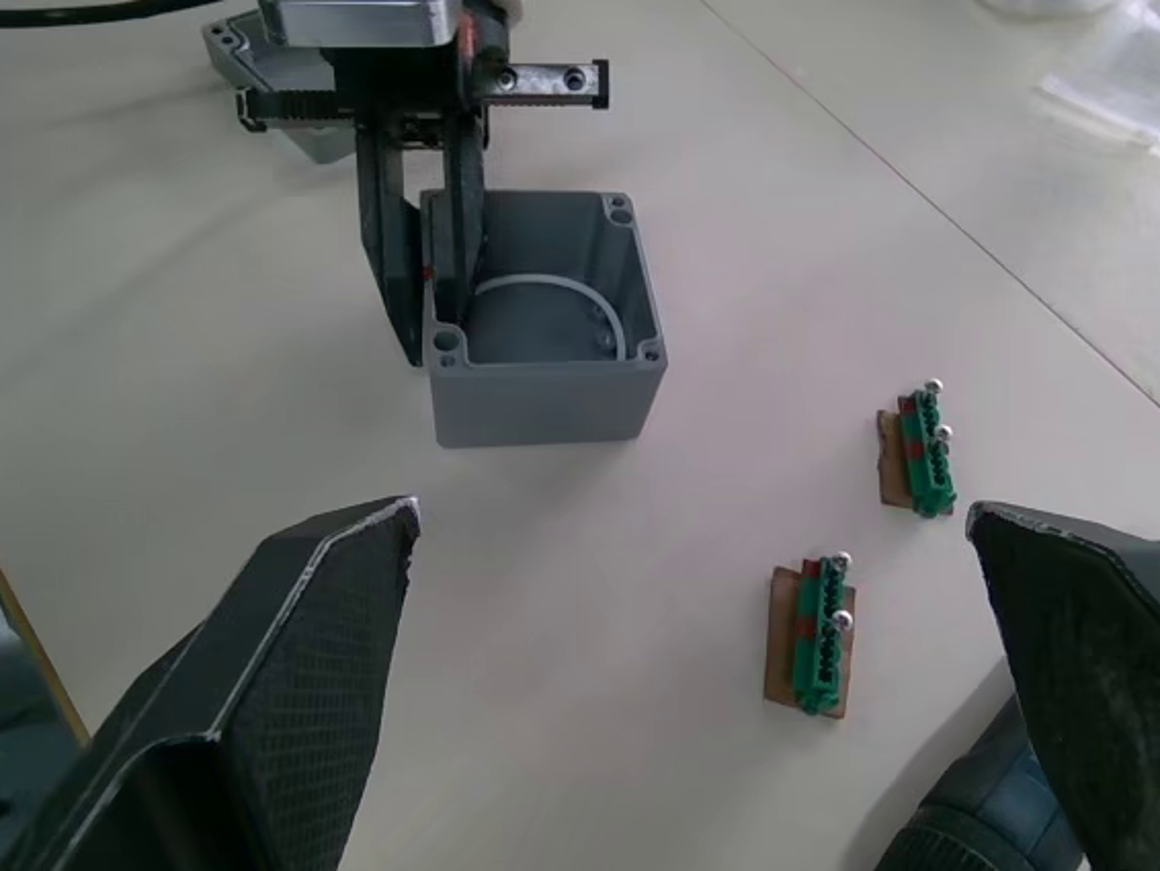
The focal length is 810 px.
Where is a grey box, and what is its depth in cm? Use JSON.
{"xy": [531, 374], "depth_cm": 23.3}
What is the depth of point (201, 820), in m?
0.06
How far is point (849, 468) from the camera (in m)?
0.29
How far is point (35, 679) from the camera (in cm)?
20.4
